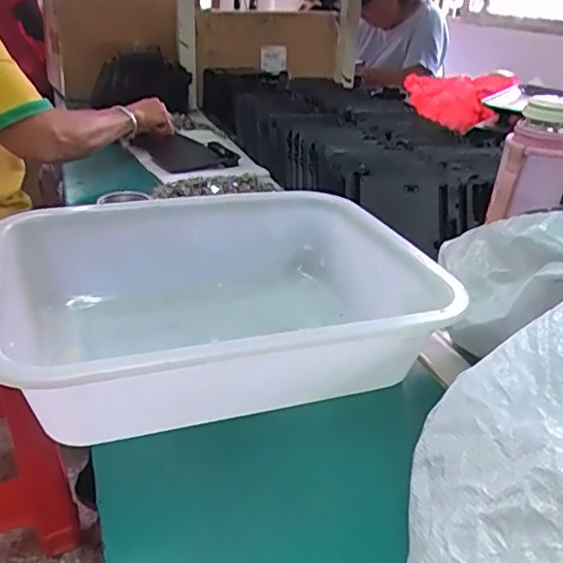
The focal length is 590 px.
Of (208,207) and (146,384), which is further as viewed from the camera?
(208,207)

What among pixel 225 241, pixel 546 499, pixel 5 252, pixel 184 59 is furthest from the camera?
pixel 184 59

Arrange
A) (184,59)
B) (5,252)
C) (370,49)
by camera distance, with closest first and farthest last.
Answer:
(5,252) < (184,59) < (370,49)

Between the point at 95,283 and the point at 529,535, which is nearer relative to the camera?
the point at 529,535

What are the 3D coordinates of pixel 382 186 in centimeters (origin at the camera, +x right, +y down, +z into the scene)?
(13.1, -12.3, 76.9)

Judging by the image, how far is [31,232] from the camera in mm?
567

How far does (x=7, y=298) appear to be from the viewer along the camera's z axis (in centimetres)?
55.6

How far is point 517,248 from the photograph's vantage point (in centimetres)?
50.2

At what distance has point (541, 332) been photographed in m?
0.39

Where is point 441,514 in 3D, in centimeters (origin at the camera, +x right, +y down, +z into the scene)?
(9.1, 13.3, 33.9)

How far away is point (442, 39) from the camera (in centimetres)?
208.3

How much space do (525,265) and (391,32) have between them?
190.2 cm

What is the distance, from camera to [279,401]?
0.47 meters

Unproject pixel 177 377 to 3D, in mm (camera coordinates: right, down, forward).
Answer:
(-69, 63, 391)

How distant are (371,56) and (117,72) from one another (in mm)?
1262

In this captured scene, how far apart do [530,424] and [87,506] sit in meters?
1.21

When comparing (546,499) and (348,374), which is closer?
(546,499)

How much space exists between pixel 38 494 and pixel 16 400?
22.3 cm

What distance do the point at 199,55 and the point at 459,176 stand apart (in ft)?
2.79

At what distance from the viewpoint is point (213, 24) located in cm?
142.7

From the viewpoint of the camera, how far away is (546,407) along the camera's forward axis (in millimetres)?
353

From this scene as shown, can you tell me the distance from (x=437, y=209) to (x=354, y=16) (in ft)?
3.25

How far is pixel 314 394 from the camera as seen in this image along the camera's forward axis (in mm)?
481
